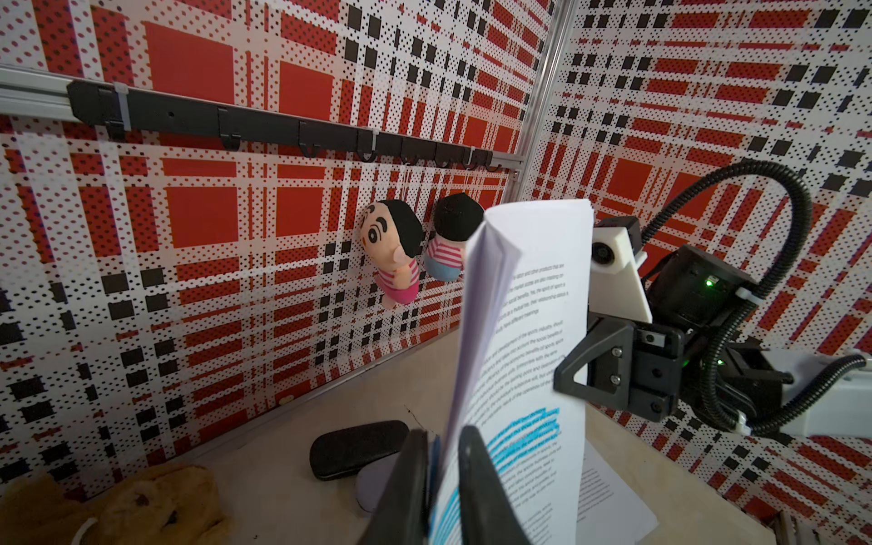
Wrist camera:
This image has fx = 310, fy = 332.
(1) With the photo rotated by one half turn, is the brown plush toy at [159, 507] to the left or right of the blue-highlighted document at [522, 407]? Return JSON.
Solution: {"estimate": "right"}
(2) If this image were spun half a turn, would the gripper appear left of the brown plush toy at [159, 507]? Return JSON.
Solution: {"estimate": "yes"}
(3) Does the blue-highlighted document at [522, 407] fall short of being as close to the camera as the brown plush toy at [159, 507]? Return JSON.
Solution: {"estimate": "no"}
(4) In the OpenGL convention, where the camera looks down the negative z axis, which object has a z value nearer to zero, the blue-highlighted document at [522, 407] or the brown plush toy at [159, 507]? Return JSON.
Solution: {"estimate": "the blue-highlighted document"}
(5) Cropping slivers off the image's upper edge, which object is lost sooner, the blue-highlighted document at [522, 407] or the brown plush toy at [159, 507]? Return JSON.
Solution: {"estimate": "the blue-highlighted document"}
